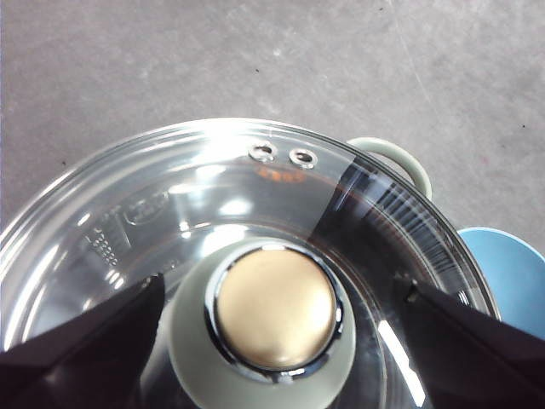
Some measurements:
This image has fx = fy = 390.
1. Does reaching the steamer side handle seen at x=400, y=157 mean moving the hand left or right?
right
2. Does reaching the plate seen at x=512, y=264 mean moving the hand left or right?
right
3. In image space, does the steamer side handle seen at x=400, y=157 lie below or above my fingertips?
above
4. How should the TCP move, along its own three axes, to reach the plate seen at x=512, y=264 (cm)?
19.5 cm to the right / 8.9 cm down / 17.2 cm forward
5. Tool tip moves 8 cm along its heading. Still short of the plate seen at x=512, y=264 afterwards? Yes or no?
yes
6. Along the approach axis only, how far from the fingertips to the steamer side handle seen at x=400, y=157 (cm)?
~14.2 cm
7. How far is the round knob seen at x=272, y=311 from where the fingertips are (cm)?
~1.0 cm
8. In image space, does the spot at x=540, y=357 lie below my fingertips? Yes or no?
yes
